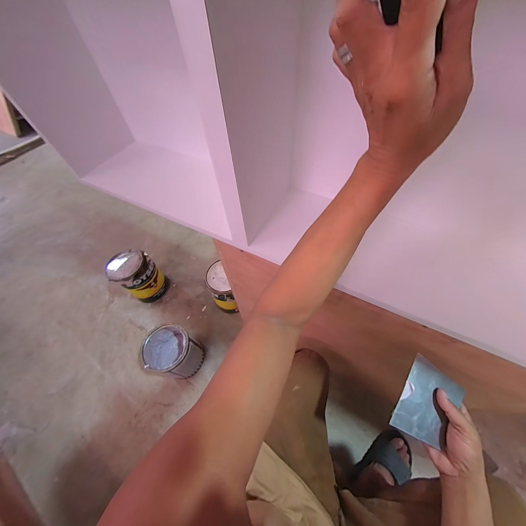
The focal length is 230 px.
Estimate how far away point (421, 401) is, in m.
0.362
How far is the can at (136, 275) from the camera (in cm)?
102.5
